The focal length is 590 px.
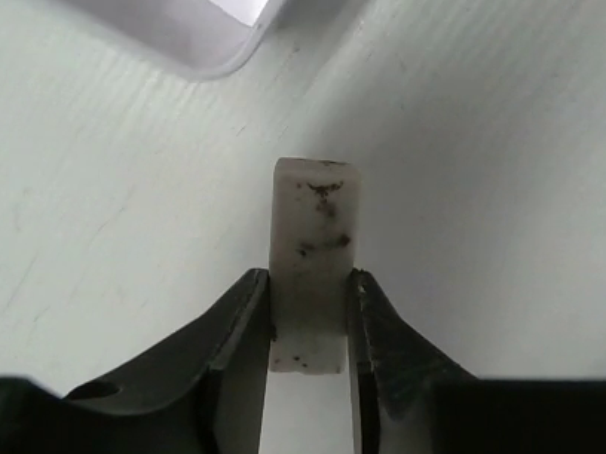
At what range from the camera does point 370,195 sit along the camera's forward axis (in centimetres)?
18.0

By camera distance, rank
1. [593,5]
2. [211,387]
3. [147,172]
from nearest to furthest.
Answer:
[211,387], [593,5], [147,172]

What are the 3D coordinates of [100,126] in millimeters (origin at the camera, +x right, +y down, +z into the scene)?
(-60, -30, 176)

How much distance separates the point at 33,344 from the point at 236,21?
132 mm

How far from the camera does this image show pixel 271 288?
140 mm

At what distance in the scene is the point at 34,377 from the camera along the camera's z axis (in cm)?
21.2

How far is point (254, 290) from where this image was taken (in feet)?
0.42

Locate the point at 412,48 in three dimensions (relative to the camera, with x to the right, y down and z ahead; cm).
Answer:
(3.1, -5.1, 16.3)

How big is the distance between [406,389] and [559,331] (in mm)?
143

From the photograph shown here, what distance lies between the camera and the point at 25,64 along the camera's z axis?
0.558 feet

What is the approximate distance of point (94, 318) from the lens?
0.20 metres

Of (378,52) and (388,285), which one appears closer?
(378,52)

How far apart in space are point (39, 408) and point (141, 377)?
4.1 centimetres

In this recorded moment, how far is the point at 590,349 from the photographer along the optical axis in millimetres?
198

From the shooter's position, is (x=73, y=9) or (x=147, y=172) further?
(x=147, y=172)

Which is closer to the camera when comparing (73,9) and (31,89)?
(73,9)

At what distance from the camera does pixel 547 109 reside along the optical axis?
0.549ft

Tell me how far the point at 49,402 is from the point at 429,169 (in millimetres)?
149

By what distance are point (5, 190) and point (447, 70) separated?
0.14 metres

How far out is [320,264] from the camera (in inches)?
5.37

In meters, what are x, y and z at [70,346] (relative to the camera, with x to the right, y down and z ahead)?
(-0.081, 0.042, 0.207)

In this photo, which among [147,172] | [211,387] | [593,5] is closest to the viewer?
[211,387]

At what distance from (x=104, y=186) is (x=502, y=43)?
12.6 cm
